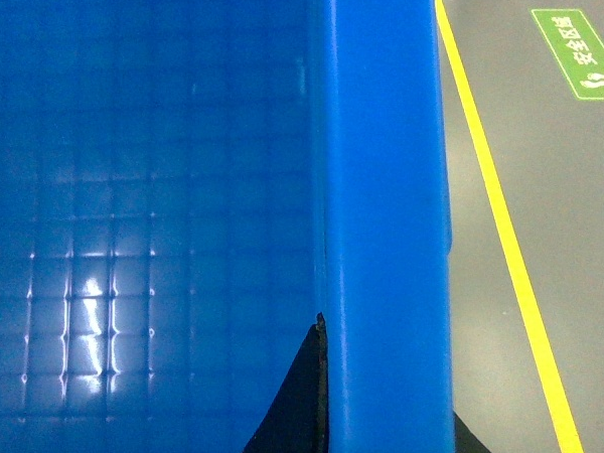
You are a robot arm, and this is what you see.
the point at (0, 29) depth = 24 cm
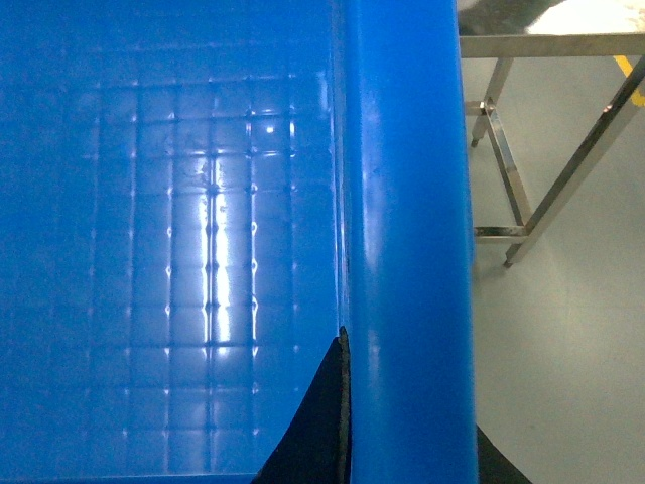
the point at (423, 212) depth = 6 cm
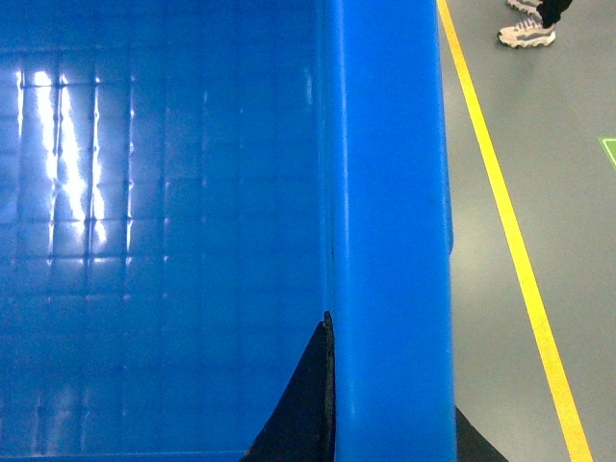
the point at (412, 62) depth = 7 cm
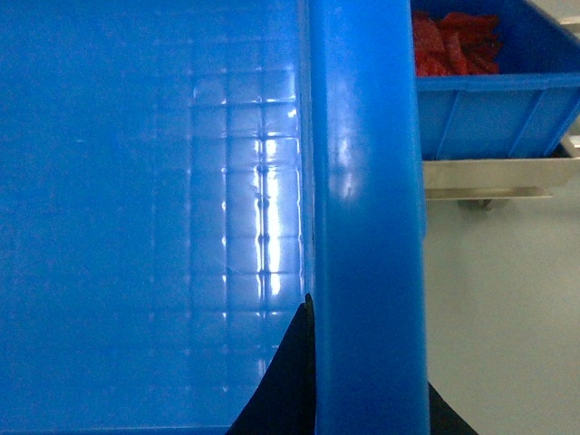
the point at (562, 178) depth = 67 cm
